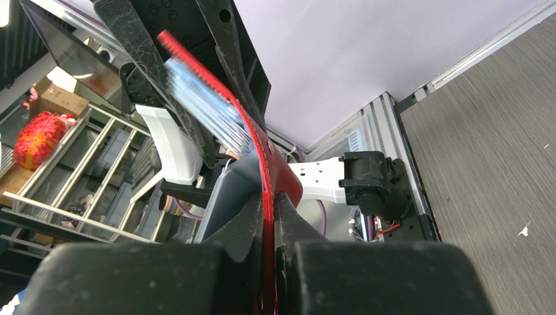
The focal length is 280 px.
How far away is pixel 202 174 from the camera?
50.4cm

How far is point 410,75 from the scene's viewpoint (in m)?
0.660

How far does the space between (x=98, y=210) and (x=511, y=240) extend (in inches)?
152.34

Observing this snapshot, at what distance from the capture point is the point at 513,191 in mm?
382

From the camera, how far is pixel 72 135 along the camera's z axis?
3.497m

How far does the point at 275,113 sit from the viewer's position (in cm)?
77.7

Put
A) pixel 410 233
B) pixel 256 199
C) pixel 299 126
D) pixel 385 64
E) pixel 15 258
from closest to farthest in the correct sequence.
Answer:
1. pixel 256 199
2. pixel 410 233
3. pixel 385 64
4. pixel 299 126
5. pixel 15 258

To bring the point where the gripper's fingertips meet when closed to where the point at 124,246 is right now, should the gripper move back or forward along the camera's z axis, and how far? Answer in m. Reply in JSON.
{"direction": "back", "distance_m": 0.115}

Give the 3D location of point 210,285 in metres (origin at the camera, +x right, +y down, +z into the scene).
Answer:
(-0.007, 0.014, 0.032)

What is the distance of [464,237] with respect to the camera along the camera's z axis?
405 millimetres

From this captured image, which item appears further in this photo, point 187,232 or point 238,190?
point 187,232

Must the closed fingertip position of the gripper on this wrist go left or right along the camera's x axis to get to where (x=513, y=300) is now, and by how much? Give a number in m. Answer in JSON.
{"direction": "right", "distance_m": 0.286}

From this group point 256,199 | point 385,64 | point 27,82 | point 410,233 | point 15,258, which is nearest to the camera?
point 256,199

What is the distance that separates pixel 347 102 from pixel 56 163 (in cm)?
383.1

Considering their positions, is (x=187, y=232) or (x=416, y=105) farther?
(x=187, y=232)

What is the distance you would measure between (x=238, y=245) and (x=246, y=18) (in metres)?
0.602

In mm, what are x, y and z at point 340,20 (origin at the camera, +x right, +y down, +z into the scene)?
(135, -286, 575)

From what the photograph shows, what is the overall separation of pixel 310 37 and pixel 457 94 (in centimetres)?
31.0

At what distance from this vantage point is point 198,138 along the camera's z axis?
0.173m

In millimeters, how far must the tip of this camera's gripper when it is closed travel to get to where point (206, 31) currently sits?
124

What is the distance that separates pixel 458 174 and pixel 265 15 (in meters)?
0.466

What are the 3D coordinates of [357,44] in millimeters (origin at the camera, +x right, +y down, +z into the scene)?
(180, -253, 612)

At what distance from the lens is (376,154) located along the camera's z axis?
44.8 cm

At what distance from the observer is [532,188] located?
367 millimetres

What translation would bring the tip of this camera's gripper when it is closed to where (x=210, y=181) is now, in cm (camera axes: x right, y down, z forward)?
(-10.9, 1.8, 35.1)

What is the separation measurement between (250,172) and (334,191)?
0.322 m
